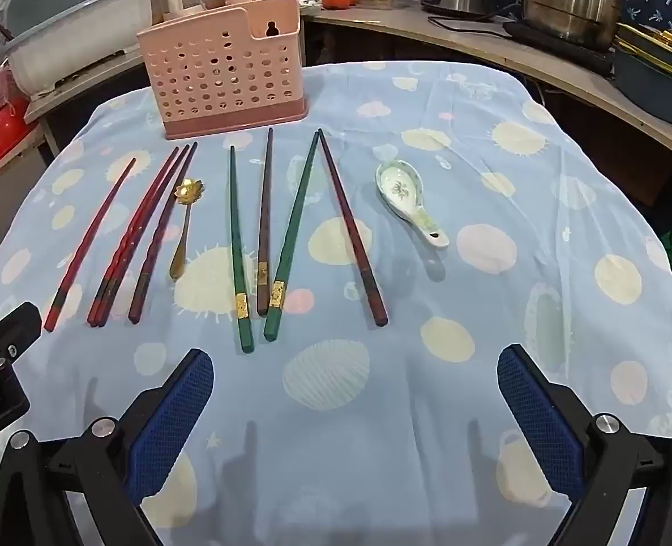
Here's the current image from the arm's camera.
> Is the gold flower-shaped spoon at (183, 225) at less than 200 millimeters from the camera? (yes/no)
No.
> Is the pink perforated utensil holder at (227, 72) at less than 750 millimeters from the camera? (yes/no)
Yes.
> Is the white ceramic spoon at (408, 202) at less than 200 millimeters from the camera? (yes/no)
No.
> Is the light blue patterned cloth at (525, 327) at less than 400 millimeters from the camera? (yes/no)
Yes.
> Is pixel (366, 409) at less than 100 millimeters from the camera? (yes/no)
No.
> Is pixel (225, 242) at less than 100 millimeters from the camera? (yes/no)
No.
